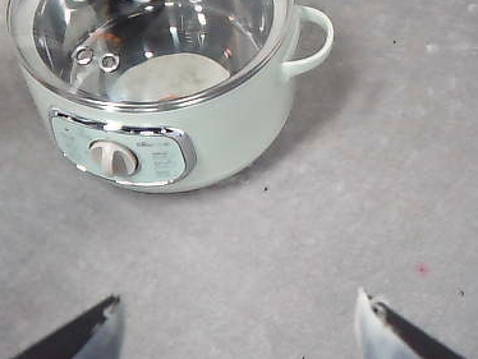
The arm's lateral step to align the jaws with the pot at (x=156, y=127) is 7.1 cm to the left.
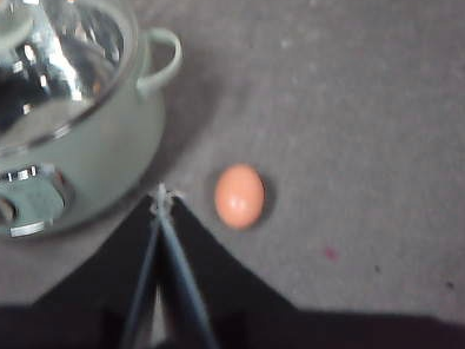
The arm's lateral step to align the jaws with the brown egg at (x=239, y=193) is 6.3 cm to the right.
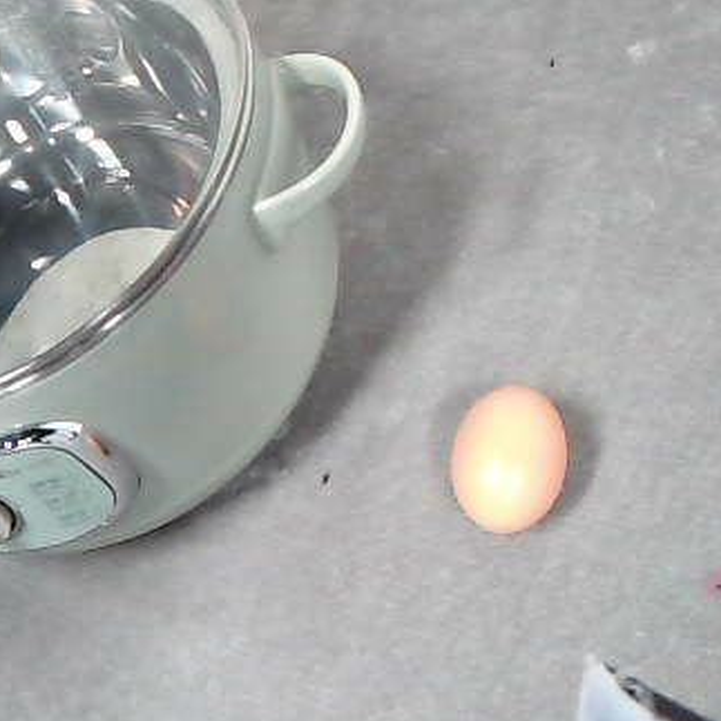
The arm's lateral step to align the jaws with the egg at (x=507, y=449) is 9.2 cm to the right.
